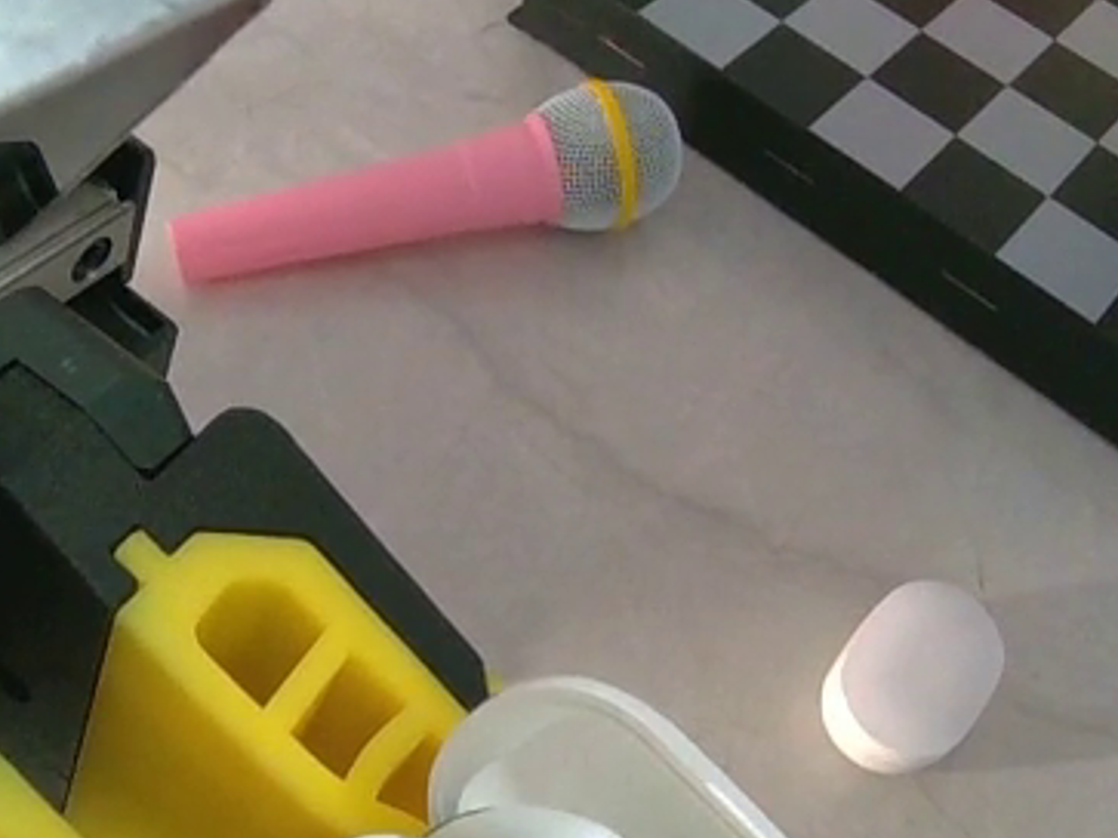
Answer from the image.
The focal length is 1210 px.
Drawing a vertical divider line midway between the pink microphone and the white pebble, which side of it is the pink microphone on, left or right?
left
If the arm picks up objects in order from the left of the image to the right, which does it grab first, the pink microphone or the white pebble?
the pink microphone
Ranked by vertical place in the image, with rank 1 nearest the top edge, which of the white pebble or the pink microphone has the higher-numbered rank?
the white pebble
Which is nearer to bumping into the top border of the picture: the pink microphone or the white pebble?
the pink microphone
